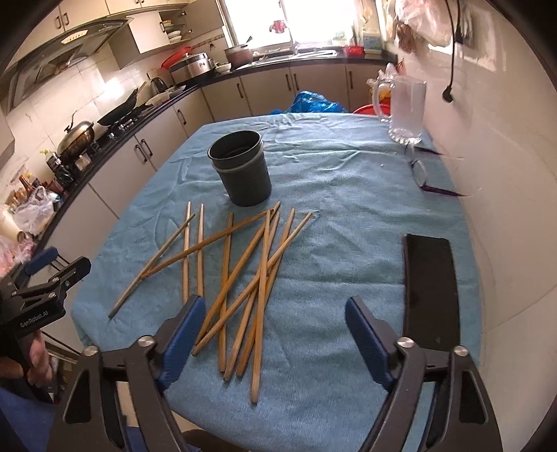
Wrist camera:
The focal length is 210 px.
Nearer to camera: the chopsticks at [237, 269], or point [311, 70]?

The chopsticks at [237, 269]

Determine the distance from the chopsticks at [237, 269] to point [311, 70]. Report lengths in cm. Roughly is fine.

139cm

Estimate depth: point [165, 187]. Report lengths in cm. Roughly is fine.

45cm

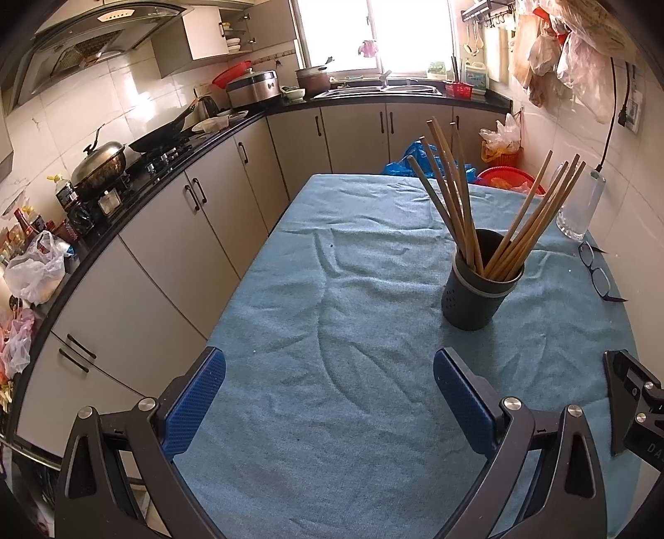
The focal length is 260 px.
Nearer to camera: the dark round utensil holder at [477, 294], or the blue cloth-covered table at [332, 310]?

The dark round utensil holder

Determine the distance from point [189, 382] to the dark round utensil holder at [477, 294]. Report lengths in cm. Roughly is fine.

25cm

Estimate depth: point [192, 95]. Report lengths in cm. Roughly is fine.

124cm

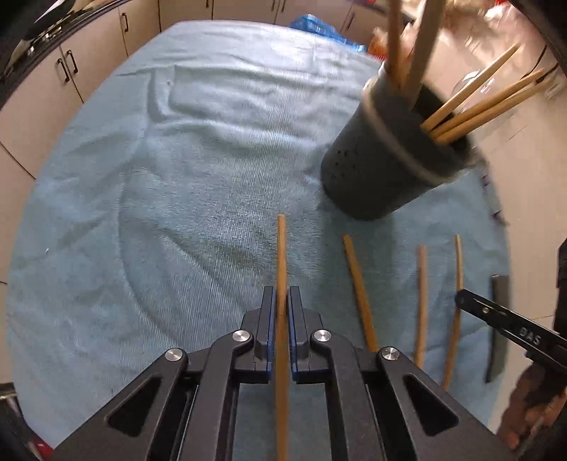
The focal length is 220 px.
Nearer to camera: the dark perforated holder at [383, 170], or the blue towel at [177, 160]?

The dark perforated holder

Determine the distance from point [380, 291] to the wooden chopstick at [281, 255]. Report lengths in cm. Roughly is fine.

8cm

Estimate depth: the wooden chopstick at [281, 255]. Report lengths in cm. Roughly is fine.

14cm

